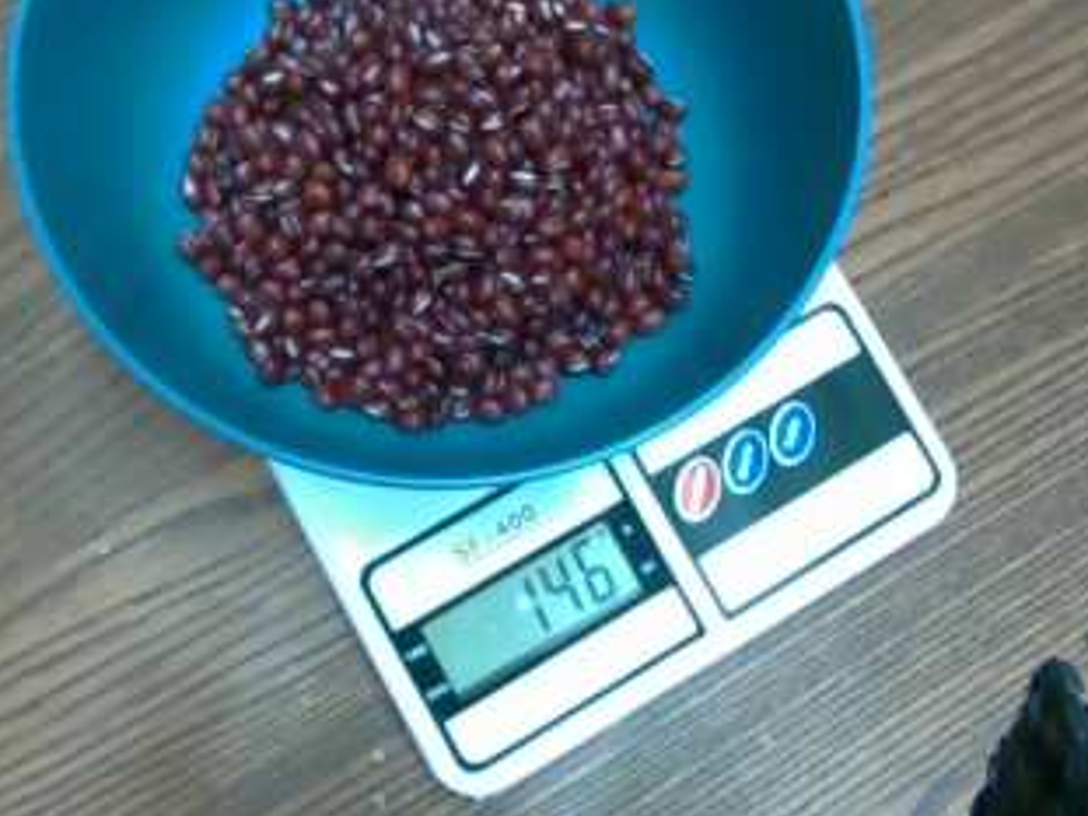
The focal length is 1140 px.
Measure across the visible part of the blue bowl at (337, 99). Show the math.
Actual size ≈ 16.7 cm
Edge pixels: (8, 99), (869, 99)
Apparent size = 869 − 8 = 861 px
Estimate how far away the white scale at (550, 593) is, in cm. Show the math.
Actual size ≈ 15.1 cm
Edge pixels: (365, 640), (890, 361)
Apparent size = √((890 − 365)² + (640 − 361)²) = 595 px
Distance = focal length × actual size / apparent size = 1140 × 15.1 / 595 = 28.9 cm
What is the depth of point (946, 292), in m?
0.319
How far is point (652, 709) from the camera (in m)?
0.288
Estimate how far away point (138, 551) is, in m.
0.295
